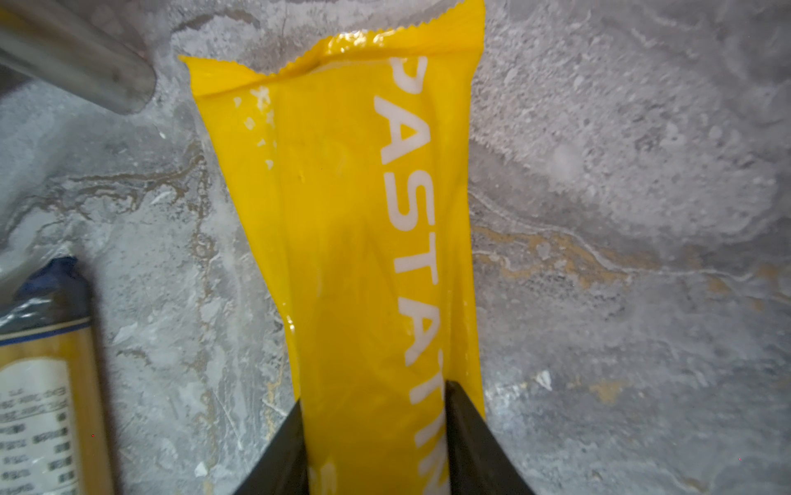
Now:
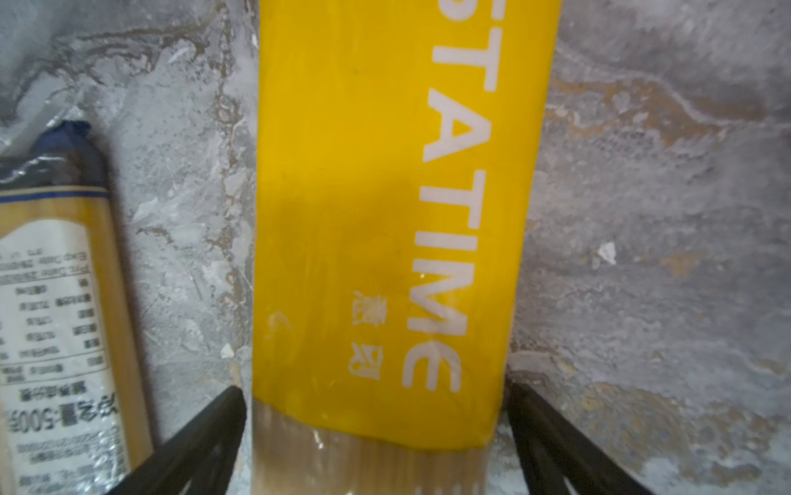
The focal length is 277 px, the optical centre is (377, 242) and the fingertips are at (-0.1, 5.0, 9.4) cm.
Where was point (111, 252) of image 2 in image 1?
[90, 379]
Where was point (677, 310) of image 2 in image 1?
[609, 432]
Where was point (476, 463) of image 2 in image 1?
out of view
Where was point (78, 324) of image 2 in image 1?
[53, 459]
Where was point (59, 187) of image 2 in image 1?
[44, 328]
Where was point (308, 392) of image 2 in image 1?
out of view
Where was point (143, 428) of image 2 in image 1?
out of view
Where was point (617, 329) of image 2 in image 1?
[559, 450]
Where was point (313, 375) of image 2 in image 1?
out of view
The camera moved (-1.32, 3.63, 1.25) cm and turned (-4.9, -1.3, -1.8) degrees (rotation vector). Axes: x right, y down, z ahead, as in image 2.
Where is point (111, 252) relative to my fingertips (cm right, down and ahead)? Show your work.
Same point in image 1: (90, 379)
Lens distortion: small, but non-square pixels can throw off triangulation
Estimated depth: about 11.0 cm
Right of the camera = (x - centre x) * depth / focal length = (111 - 377) * 11.0 / 277 = -10.6 cm
Down from the camera = (y - centre y) * depth / focal length = (252 - 242) * 11.0 / 277 = 0.4 cm
Offset = (right, down, depth) - fingertips = (-10.6, 0.4, 11.0) - (-0.1, 5.0, 9.4) = (-10.5, -4.6, 1.6) cm
Between the fingers? no
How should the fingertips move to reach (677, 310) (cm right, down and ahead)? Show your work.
Same point in image 1: (609, 432)
Lens distortion: small
With the camera's turn undone = (609, 432) rotated by (4.9, 1.3, 1.8) degrees = (601, 409)
Shift in y = 409 - 310 = 99 px
Pixels from centre = 409 - 242 = 167 px
Depth = (focal length * move down - pixels from centre * move ahead) / shift = (277 * 3.63 - 167 * 1.25) / 99 = (1005.51 - 208.75) / 99 = 796.76 / 99 = 8.0 cm
Right of the camera = (x - centre x) * depth / focal length = (677 - 377) * 8.0 / 277 = 8.7 cm
Down from the camera = (y - centre y) * depth / focal length = (310 - 242) * 8.0 / 277 = 2.0 cm
Offset = (right, down, depth) - fingertips = (8.7, 2.0, 8.0) - (-0.1, 5.0, 9.4) = (8.8, -3.0, -1.4) cm
Between the fingers? no
